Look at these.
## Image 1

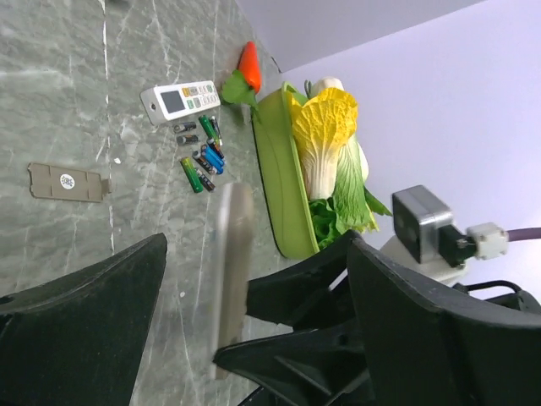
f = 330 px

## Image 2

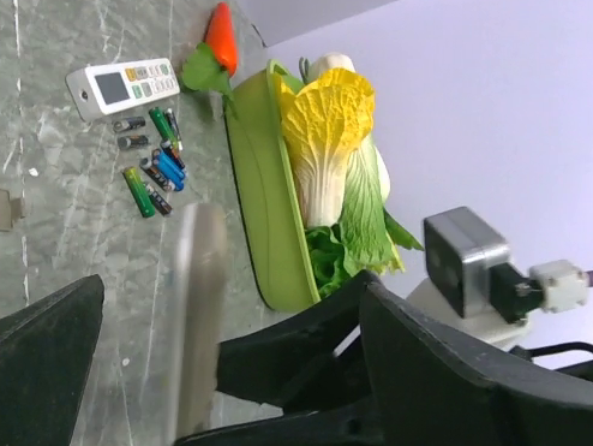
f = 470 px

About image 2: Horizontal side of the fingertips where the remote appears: left
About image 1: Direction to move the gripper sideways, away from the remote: right.
